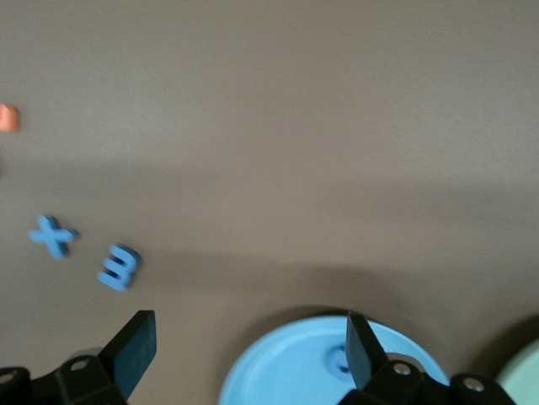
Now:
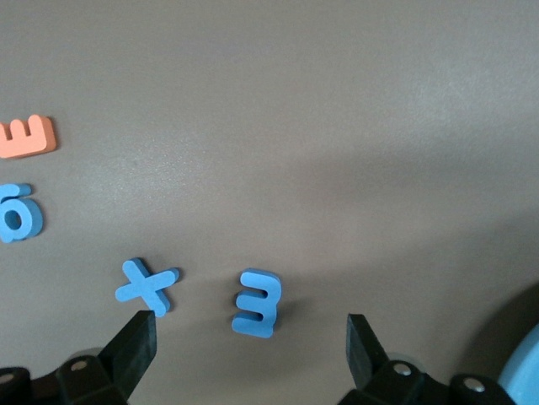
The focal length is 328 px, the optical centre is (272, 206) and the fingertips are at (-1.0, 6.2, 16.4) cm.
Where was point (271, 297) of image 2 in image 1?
[127, 267]
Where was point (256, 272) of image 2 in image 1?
[121, 248]
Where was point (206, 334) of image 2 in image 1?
[81, 278]
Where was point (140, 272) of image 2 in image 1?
[48, 226]
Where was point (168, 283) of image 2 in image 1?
[66, 239]
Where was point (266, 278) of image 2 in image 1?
[126, 253]
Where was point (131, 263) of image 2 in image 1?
[44, 218]
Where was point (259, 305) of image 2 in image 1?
[119, 270]
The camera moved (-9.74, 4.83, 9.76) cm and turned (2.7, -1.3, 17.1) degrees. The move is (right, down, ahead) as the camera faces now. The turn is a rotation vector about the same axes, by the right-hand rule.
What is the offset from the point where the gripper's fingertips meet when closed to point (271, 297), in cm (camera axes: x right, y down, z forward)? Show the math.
Same point in image 1: (127, 267)
Lens distortion: small
Without the rotation = (127, 267) rotated by (-2.7, 1.3, -17.1) degrees = (161, 321)
Parallax in x = 161 - 271 = -110 px
Pixels from centre = 161 - 272 = -111 px
Depth = (focal length * move right - pixels from centre * move ahead) / parallax = (328 * (-9.74) - (-111) * 9.76) / (-110) = (-3194.72 - (-1083.36)) / (-110) = -2111.36 / (-110) = 19.2 cm
Right of the camera = (x - centre x) * depth / focal length = (271 - 272) * 19.2 / 328 = -0.1 cm
Down from the camera = (y - centre y) * depth / focal length = (297 - 206) * 19.2 / 328 = 5.3 cm
Offset = (right, down, depth) - fingertips = (-0.1, 5.3, 19.2) - (-1.0, 6.2, 16.4) = (0.9, -0.9, 2.8) cm
Is that point where the fingertips would close? no
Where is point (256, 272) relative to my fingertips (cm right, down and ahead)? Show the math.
Same point in image 1: (121, 248)
Lens distortion: small
Without the rotation = (121, 248) rotated by (-2.7, 1.3, -17.1) degrees = (150, 305)
Parallax in x = 150 - 256 = -106 px
Pixels from centre = 150 - 272 = -122 px
Depth = (focal length * move right - pixels from centre * move ahead) / parallax = (328 * (-9.74) - (-122) * 9.76) / (-106) = (-3194.72 - (-1190.72)) / (-106) = -2004 / (-106) = 18.9 cm
Right of the camera = (x - centre x) * depth / focal length = (256 - 272) * 18.9 / 328 = -0.9 cm
Down from the camera = (y - centre y) * depth / focal length = (272 - 206) * 18.9 / 328 = 3.8 cm
Offset = (right, down, depth) - fingertips = (-0.9, 3.8, 18.9) - (-1.0, 6.2, 16.4) = (0.1, -2.4, 2.5) cm
Is that point where the fingertips would close? no
